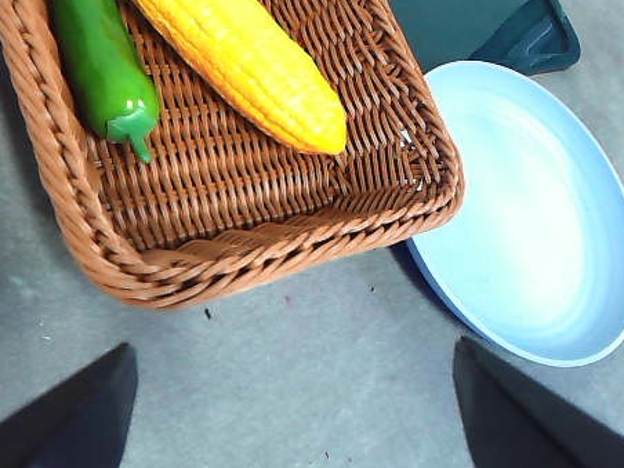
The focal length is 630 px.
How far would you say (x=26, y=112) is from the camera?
0.227m

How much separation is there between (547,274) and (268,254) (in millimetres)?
243

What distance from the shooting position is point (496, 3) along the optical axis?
1.646ft

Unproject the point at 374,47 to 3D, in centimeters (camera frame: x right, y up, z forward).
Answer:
(3.4, 10.1, 33.7)

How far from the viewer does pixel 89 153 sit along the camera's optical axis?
28.7 cm

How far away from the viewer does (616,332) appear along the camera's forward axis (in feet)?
1.298

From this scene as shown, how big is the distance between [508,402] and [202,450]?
209 mm

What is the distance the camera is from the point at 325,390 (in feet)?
1.036

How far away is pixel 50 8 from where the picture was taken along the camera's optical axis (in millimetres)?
283

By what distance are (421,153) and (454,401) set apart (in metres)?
0.137

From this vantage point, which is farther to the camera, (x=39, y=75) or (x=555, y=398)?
(x=39, y=75)

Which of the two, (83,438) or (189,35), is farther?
(189,35)

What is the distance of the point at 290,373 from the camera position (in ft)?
1.016

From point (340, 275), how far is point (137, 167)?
122mm

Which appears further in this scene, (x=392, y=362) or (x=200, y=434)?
(x=392, y=362)

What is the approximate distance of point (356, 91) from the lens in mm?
345

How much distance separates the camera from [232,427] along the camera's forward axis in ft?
0.942

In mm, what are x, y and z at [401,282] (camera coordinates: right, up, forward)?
(51, -28, 363)

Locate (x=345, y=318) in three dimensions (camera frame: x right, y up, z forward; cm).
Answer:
(1.8, -4.5, 33.7)

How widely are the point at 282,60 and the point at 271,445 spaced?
0.181 m

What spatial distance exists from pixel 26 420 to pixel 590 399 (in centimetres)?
38.3

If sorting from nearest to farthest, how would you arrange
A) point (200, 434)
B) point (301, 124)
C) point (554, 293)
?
point (200, 434), point (301, 124), point (554, 293)

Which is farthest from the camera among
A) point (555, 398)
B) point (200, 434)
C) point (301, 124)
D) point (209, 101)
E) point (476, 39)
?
point (476, 39)
